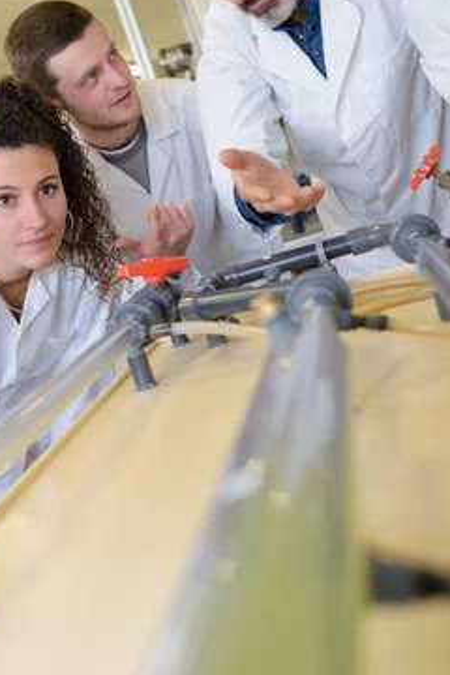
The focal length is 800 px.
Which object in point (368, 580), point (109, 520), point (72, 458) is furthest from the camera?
point (72, 458)

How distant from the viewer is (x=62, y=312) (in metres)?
1.47

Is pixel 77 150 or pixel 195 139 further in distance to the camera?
pixel 195 139

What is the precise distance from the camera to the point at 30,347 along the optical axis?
4.71ft

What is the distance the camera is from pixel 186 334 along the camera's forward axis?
1099mm

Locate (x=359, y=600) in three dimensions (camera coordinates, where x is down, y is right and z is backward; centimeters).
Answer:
(9, 4, -28)

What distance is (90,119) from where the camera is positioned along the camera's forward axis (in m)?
1.69

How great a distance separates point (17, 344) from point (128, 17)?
2032 mm

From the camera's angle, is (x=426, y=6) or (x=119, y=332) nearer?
(x=119, y=332)

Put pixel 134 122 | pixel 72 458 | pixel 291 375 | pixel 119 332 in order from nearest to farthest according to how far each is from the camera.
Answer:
pixel 291 375 → pixel 72 458 → pixel 119 332 → pixel 134 122

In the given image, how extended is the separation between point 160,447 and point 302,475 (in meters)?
0.39

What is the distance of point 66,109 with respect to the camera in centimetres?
163

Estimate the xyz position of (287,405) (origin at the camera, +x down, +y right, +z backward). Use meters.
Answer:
(0.04, 0.03, -0.45)

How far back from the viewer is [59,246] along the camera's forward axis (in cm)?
139

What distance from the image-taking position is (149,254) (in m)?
1.48

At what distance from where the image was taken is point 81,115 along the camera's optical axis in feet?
5.50

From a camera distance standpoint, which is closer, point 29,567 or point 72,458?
point 29,567

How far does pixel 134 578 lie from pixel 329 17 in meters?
1.28

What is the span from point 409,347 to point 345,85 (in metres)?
0.92

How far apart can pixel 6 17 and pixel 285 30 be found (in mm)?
4230

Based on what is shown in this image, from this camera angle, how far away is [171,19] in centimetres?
705

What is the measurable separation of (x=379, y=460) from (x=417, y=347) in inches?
9.0

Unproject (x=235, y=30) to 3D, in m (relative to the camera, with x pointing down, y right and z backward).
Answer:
(-0.65, 0.02, -1.63)
